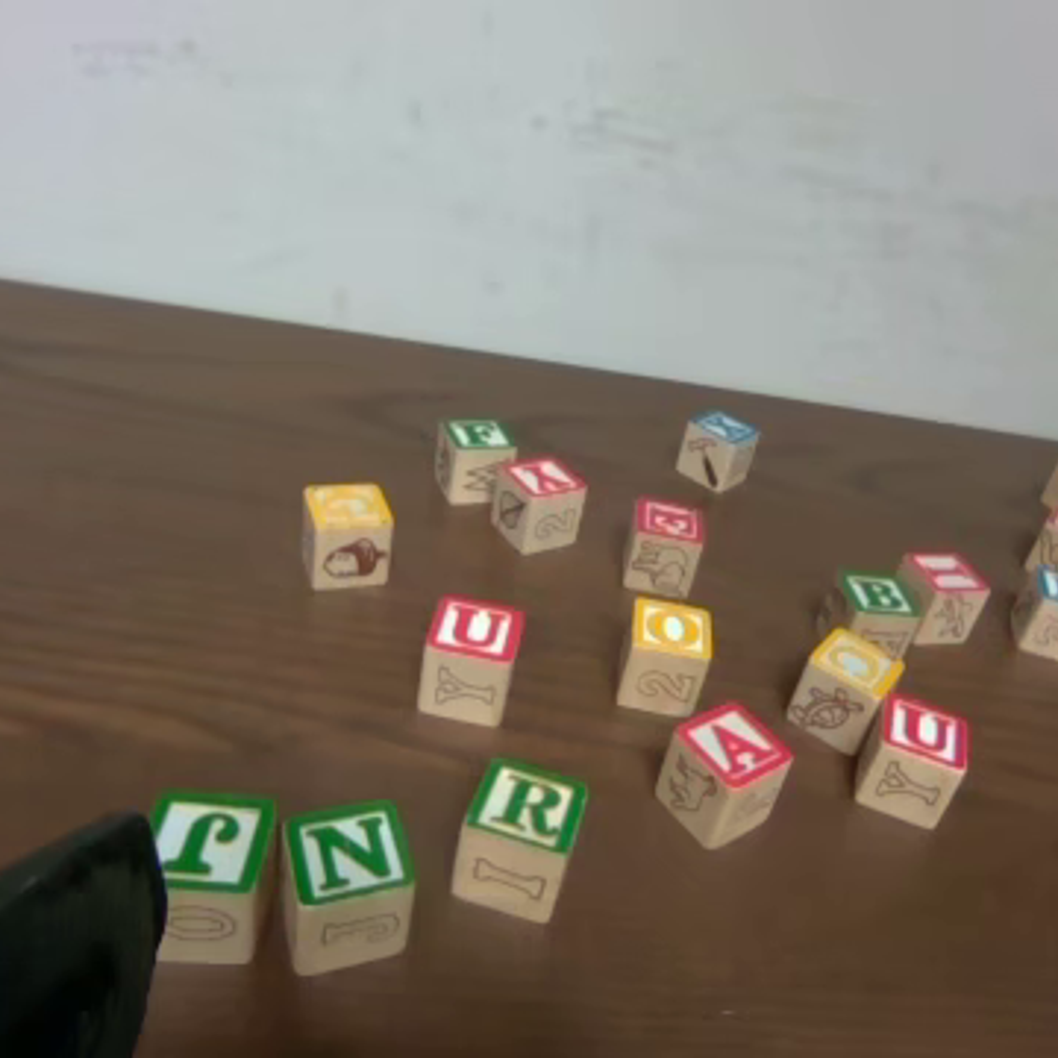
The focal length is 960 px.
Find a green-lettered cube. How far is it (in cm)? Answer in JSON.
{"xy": [527, 806], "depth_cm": 27.1}
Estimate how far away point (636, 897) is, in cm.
29.0
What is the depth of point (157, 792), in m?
0.28
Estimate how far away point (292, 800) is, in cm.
29.2
